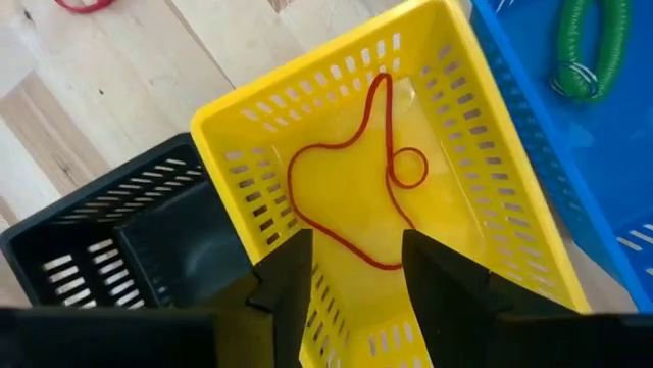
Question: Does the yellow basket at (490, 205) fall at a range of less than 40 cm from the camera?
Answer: yes

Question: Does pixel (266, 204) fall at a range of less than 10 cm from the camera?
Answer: no

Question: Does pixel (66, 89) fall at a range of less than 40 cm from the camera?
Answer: yes

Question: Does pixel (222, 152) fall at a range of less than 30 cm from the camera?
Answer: yes

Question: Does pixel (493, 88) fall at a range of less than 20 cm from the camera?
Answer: yes

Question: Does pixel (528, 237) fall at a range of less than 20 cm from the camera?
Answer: yes

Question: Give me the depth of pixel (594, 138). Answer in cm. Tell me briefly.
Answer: The estimated depth of pixel (594, 138) from the camera is 16.8 cm.

